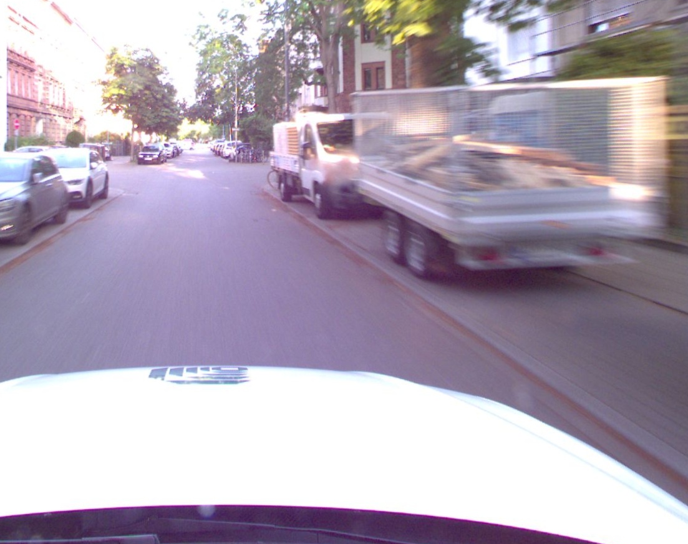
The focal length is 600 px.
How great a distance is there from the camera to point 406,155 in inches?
291

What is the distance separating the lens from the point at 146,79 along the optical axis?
137ft

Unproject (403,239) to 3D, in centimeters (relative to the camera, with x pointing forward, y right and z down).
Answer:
(777, 65, -41)

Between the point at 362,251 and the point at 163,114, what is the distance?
2142 inches

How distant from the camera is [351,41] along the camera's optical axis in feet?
159

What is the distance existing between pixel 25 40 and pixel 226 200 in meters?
40.3

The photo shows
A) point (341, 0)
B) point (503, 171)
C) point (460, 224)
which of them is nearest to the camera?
point (460, 224)

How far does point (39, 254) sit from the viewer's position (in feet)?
26.4

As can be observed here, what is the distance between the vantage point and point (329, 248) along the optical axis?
30.0 ft

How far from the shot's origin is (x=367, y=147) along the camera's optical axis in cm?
852

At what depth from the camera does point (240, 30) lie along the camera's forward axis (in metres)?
39.1

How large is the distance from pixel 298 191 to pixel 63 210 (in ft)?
21.2

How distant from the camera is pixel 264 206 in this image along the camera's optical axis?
15.0 meters

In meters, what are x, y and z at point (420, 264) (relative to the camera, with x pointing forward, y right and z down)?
(7.17, 0.76, -0.12)

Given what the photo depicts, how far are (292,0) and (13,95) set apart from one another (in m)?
37.1

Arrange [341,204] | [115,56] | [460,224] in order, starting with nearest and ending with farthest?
[460,224], [341,204], [115,56]

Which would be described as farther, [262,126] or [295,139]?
[262,126]

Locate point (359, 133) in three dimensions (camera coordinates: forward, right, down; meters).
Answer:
(8.79, 0.20, -1.94)

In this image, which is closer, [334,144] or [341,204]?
[341,204]

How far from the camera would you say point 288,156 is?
48.6 feet

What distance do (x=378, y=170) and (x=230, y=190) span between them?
492 inches

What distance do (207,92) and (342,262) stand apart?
2615 inches

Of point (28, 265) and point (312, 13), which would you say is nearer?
point (28, 265)
